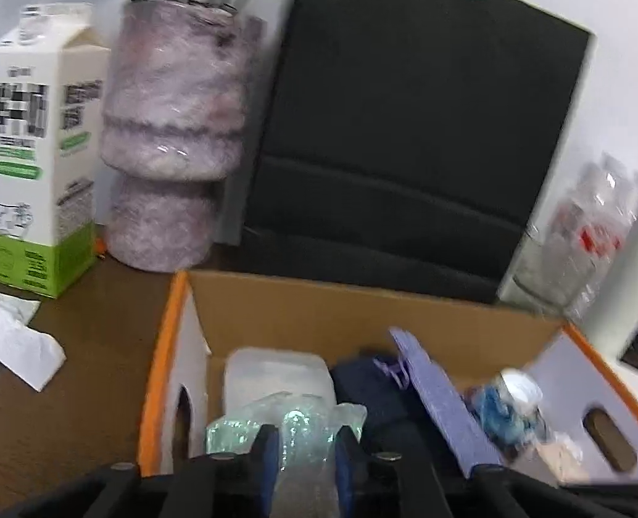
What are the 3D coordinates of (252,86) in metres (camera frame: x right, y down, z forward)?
(-0.061, -0.163, 0.407)

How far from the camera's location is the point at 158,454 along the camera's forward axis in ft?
0.524

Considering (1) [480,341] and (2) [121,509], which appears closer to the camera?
(2) [121,509]

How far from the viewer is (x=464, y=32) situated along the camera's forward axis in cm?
33.7

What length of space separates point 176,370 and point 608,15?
1.883ft

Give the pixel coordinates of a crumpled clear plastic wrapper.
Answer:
(294, 434)

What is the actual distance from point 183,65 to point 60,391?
9.79 inches

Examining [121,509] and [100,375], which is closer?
[121,509]

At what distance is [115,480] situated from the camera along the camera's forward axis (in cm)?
8.0

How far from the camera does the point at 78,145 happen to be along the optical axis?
1.033 ft

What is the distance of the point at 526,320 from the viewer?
0.354 metres

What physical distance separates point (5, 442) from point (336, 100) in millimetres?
333

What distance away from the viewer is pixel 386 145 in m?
0.372

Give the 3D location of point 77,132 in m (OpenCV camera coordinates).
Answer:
(-0.180, -0.101, 0.306)

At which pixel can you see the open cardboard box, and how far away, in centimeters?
(350, 304), 31.7 centimeters

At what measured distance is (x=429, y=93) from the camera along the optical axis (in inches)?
14.02

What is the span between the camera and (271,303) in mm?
306

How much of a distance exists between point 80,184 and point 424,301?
0.282m

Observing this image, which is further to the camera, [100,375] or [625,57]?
[625,57]
